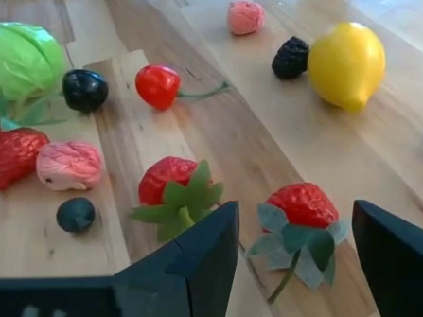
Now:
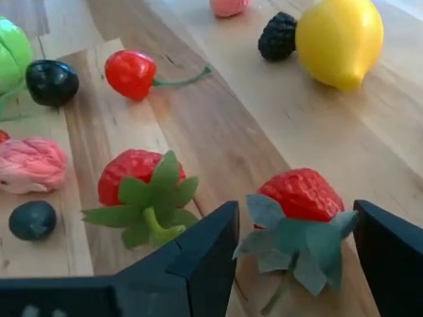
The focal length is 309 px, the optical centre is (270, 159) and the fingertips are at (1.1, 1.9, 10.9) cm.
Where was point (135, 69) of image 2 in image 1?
[163, 82]
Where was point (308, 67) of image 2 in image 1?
[317, 88]
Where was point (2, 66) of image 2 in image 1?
[40, 73]
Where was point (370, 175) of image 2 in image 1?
[370, 186]
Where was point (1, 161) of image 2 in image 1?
[49, 161]
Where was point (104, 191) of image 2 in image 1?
[146, 192]
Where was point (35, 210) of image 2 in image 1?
[78, 205]
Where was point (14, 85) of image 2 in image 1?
[49, 91]
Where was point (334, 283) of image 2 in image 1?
[331, 279]
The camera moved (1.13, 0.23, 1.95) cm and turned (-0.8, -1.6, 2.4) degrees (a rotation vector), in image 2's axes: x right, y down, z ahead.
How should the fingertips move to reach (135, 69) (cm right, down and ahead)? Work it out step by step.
In image 1: (163, 82)
Lens distortion: small
With the camera's turn undone = (163, 82) rotated by (0.8, 1.6, -2.4) degrees = (169, 82)
Parallax in x = 169 - 135 = 34 px
Pixels from centre = 169 - 270 = -101 px
Depth = (focal length * move right - pixels from centre * move ahead) / parallax = (309 * 1.13 - (-101) * 1.95) / 34 = (349.17 - (-196.95)) / 34 = 546.12 / 34 = 16.1 cm
Right of the camera = (x - centre x) * depth / focal length = (135 - 270) * 16.1 / 309 = -7.0 cm
Down from the camera = (y - centre y) * depth / focal length = (69 - 159) * 16.1 / 309 = -4.7 cm
Offset = (right, down, depth) - fingertips = (-7.0, -4.7, 16.1) - (1.1, 1.9, 10.9) = (-8.1, -6.6, 5.2) cm
Between the fingers? no
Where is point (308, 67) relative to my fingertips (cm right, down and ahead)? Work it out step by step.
In image 1: (317, 88)
Lens distortion: small
With the camera's turn undone = (317, 88) rotated by (0.8, 1.6, -2.4) degrees = (323, 81)
Parallax in x = 323 - 308 = 15 px
Pixels from centre = 323 - 270 = 53 px
Depth = (focal length * move right - pixels from centre * move ahead) / parallax = (309 * 1.13 - 53 * 1.95) / 15 = (349.17 - 103.35) / 15 = 245.82 / 15 = 16.4 cm
Right of the camera = (x - centre x) * depth / focal length = (308 - 270) * 16.4 / 309 = 2.0 cm
Down from the camera = (y - centre y) * depth / focal length = (67 - 159) * 16.4 / 309 = -4.9 cm
Offset = (right, down, depth) - fingertips = (2.0, -4.9, 16.4) - (1.1, 1.9, 10.9) = (0.9, -6.8, 5.5) cm
Between the fingers? no
